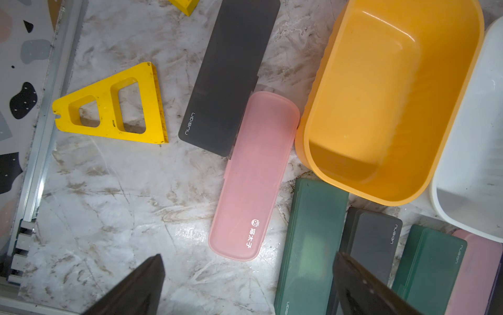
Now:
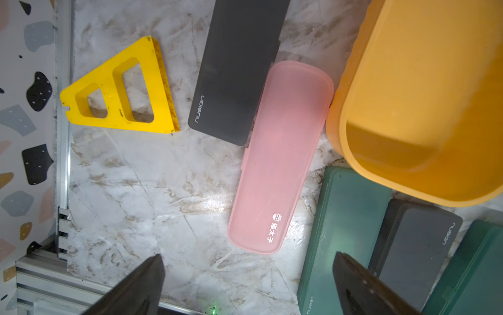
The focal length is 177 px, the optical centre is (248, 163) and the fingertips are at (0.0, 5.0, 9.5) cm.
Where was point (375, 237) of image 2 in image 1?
[339, 240]
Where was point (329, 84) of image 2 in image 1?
[296, 111]
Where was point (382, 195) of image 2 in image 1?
[342, 202]
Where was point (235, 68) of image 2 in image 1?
[222, 93]
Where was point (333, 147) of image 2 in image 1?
[301, 161]
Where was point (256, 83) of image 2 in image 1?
[239, 106]
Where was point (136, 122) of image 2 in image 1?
[127, 132]
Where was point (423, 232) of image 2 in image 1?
[375, 234]
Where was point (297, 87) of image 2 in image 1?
[271, 112]
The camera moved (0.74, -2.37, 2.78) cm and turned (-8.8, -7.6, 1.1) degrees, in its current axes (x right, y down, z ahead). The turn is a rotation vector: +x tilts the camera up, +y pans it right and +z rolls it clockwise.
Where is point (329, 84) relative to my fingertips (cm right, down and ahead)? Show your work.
Same point in image 1: (296, 111)
Lens distortion: small
With the camera's turn undone = (296, 111) rotated by (8.8, 7.6, -1.1) degrees = (325, 75)
Disparity in y = 75 - 84 = -9 px, too small to triangulate
Estimated depth ≈ 18.3 cm
Right of the camera ≈ 8.4 cm
Down from the camera ≈ -7.7 cm
Offset = (right, down, depth) - fingertips = (8.4, -7.7, 18.3) - (0.0, 5.0, 9.5) = (8.4, -12.7, 8.8) cm
Would the fingertips close on that exact spot? no
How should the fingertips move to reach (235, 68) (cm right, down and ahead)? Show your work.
Same point in image 1: (222, 93)
Lens distortion: small
With the camera's turn undone = (222, 93) rotated by (8.8, 7.6, -1.1) degrees = (243, 61)
Disparity in x = 243 - 235 = 8 px, too small to triangulate
Estimated depth ≈ 18.0 cm
Right of the camera ≈ -1.3 cm
Down from the camera ≈ -9.0 cm
Offset = (right, down, depth) - fingertips = (-1.3, -9.0, 18.0) - (0.0, 5.0, 9.5) = (-1.3, -14.0, 8.5) cm
Would the fingertips close on that exact spot? no
